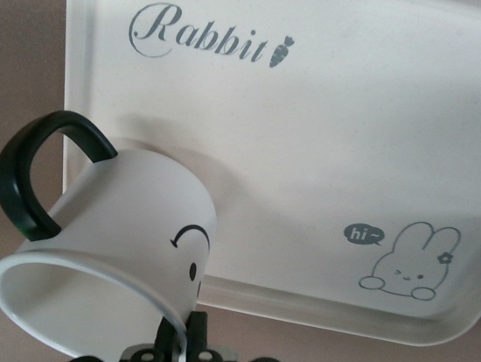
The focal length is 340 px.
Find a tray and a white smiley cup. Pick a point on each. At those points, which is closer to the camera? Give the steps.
Tray: at (326, 120), depth ≈ 19.6 cm
White smiley cup: at (110, 263), depth ≈ 12.0 cm
Compare the depths: 12.0 < 19.6
Answer: white smiley cup
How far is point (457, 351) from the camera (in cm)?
27.6
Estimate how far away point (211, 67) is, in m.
0.186
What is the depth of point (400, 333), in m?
0.265
